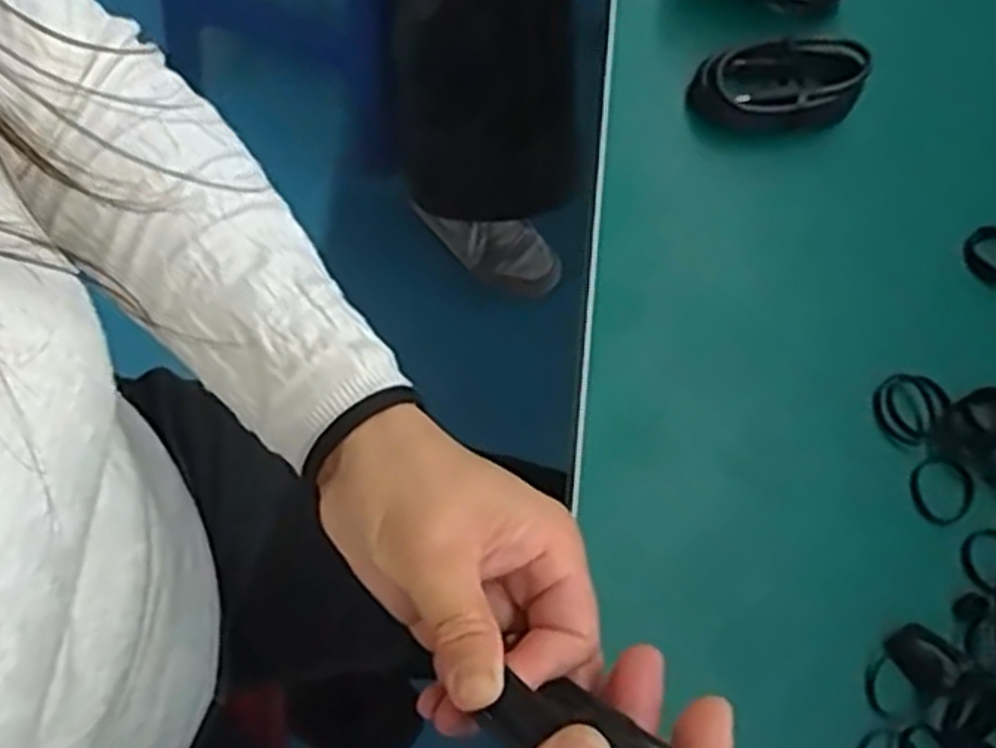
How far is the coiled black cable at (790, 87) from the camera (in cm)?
42.4
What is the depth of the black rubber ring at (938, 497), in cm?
37.8
